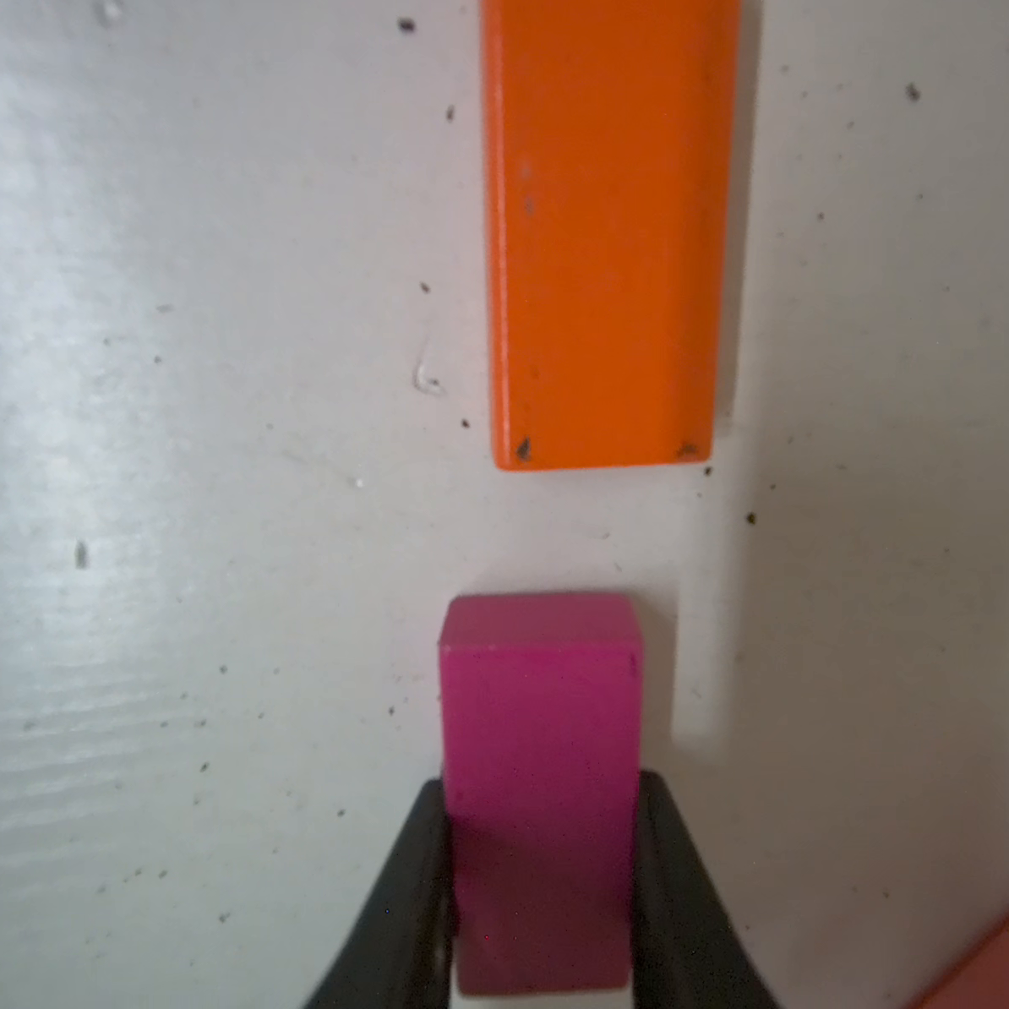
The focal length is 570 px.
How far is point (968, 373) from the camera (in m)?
0.10
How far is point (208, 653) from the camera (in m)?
0.09
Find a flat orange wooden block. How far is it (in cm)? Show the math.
Position in the image: (611, 232)
Edges: (487, 233), (726, 233)
Apparent span = 726 - 487 = 239 px
True span ~ 3.1 cm
Distance = focal length * true span / apparent span = 570 * 3.1 / 239 = 7.4 cm
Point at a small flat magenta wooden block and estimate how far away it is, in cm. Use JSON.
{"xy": [541, 689], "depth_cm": 8.0}
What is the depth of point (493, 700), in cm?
8.0
